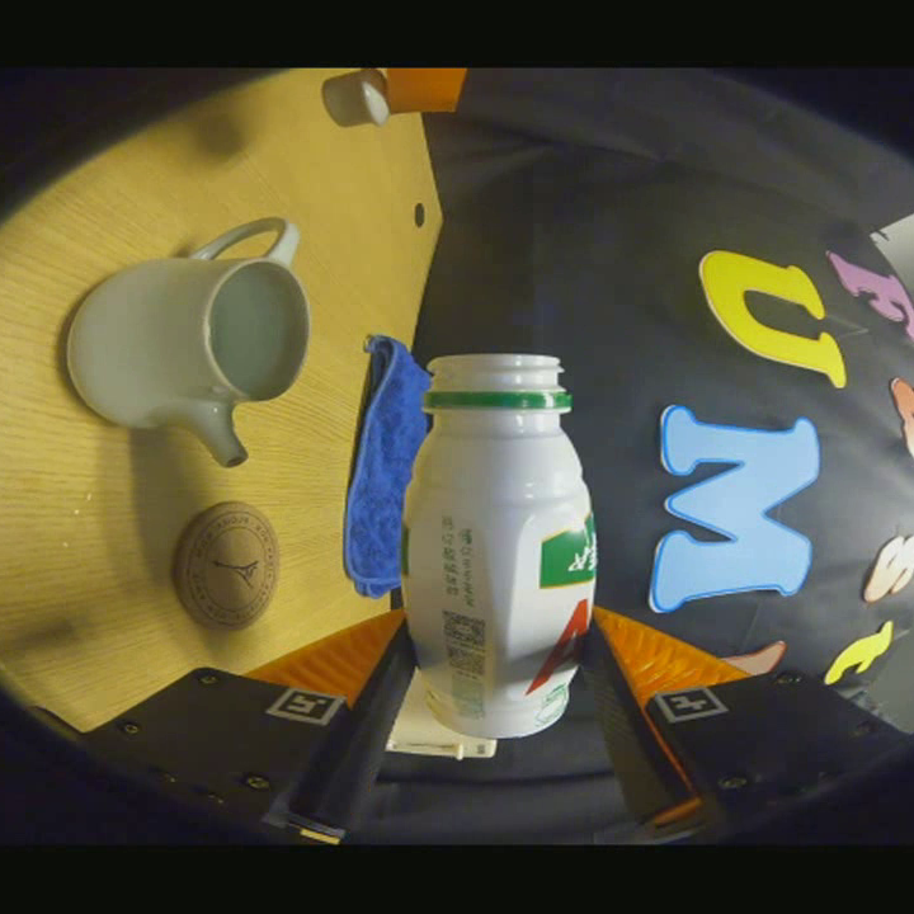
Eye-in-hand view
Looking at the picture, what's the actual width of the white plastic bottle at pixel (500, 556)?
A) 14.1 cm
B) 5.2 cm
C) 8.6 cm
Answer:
B)
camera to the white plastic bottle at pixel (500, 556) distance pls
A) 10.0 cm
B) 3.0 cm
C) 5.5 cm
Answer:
A)
